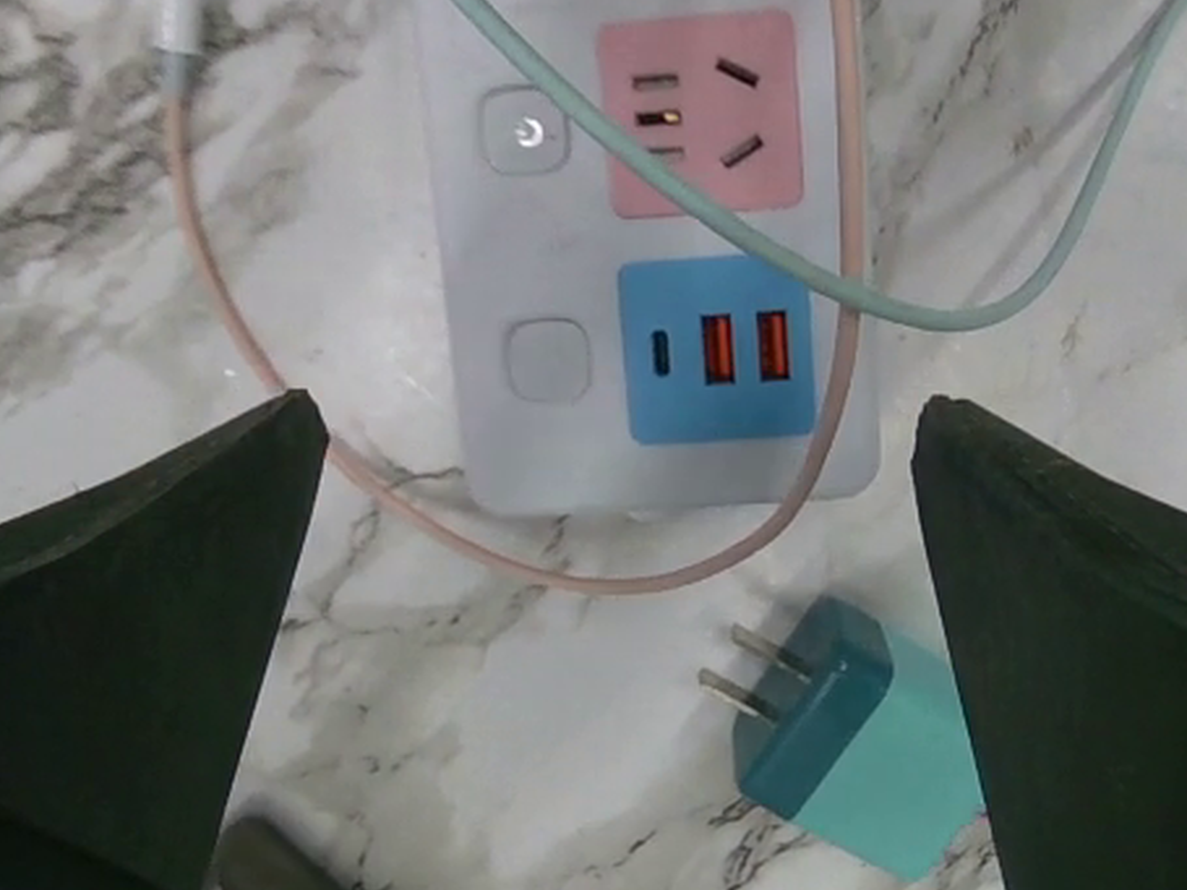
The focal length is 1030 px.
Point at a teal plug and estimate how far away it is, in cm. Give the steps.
Location: (851, 739)
Opposite edges: (794, 822), (902, 637)
Size in the image = √((902 - 794)² + (822 - 637)²) = 214 px
Physical size ≈ 4.3 cm
Distance = focal length · physical size / size in the image = 1030 · 4.3 / 214 = 20.7 cm
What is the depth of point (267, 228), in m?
0.217
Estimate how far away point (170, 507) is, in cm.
10.3
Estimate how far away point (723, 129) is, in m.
0.178
